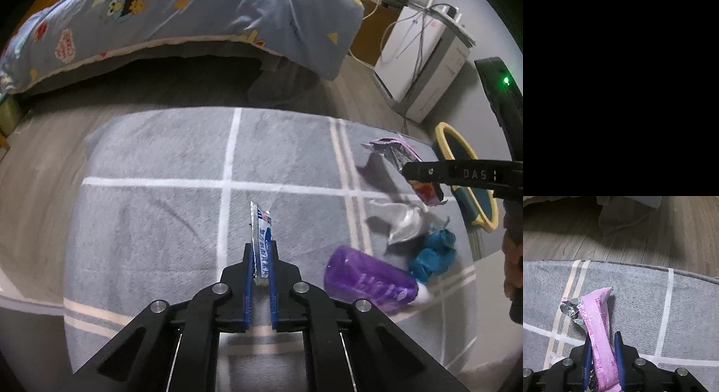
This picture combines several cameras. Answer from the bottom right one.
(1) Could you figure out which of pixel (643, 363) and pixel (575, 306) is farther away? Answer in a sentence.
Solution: My answer is pixel (575, 306).
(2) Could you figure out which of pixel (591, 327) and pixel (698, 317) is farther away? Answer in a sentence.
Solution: My answer is pixel (698, 317).
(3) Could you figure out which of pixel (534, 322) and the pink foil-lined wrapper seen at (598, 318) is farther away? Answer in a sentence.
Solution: My answer is pixel (534, 322).
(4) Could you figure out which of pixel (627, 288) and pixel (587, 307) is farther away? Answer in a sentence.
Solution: My answer is pixel (627, 288).
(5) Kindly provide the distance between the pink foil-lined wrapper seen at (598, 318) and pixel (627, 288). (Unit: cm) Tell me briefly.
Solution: 7 cm or so.
